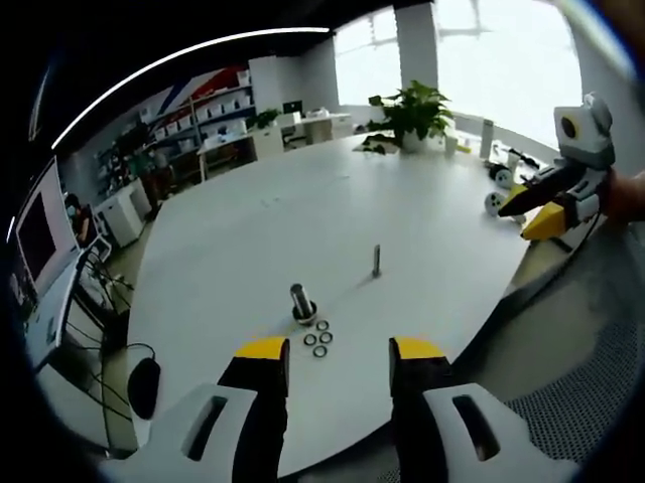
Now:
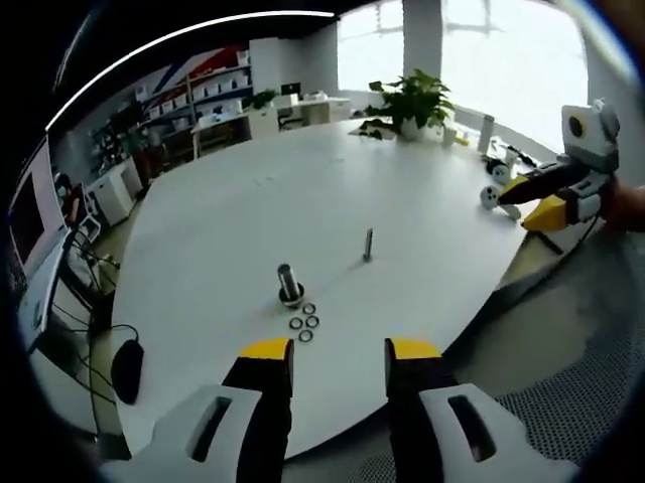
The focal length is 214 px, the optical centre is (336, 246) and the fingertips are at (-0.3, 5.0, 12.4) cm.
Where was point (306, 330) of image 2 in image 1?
[320, 345]
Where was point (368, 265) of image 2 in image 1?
[377, 280]
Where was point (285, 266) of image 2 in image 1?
[297, 285]
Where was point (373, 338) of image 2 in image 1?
[381, 347]
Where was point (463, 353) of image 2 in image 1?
[475, 362]
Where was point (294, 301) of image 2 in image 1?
[308, 318]
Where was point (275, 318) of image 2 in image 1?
[289, 335]
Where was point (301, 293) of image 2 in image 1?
[314, 310]
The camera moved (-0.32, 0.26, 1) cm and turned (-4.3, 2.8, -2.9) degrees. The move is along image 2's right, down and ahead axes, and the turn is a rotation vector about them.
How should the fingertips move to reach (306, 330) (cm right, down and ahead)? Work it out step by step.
Match in image 1: (320, 345)
Lens distortion: small
With the camera's turn undone = (320, 345) rotated by (4.3, -2.8, 2.9) degrees = (306, 325)
Disparity in y = 325 − 330 = -5 px, too small to triangulate
Estimated depth ≈ 25.6 cm
Right of the camera ≈ -3.9 cm
Down from the camera ≈ 10.7 cm
From the fingertips = (right, down, depth) − fingertips = (-3.9, 10.7, 25.6) − (-0.3, 5.0, 12.4) = (-3.6, 5.7, 13.2) cm
Between the fingers? no
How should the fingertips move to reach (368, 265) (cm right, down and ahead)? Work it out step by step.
Match in image 1: (377, 280)
Lens distortion: small
With the camera's turn undone = (377, 280) rotated by (4.3, -2.8, 2.9) degrees = (365, 265)
Disparity in x = 365 − 368 = -3 px, too small to triangulate
Estimated depth ≈ 33.5 cm
Right of the camera = (x − centre x) × depth ÷ focal length = (368 − 336) × 33.5 ÷ 214 = 5.0 cm
Down from the camera = (y − centre y) × depth ÷ focal length = (265 − 246) × 33.5 ÷ 214 = 3.0 cm
From the fingertips = (right, down, depth) − fingertips = (5.0, 3.0, 33.5) − (-0.3, 5.0, 12.4) = (5.3, -2.0, 21.1) cm
Between the fingers? no
